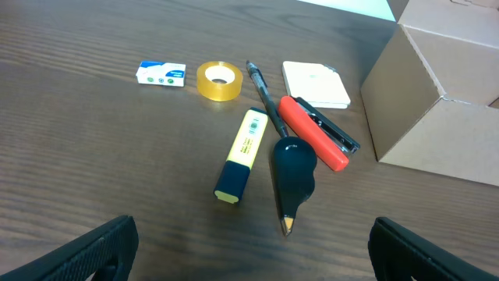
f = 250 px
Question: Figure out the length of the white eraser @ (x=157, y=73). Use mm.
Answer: ~53 millimetres

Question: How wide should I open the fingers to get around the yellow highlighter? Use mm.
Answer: ~23 millimetres

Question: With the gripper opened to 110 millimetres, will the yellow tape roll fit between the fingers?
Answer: yes

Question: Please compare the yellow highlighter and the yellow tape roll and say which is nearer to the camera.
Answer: the yellow highlighter

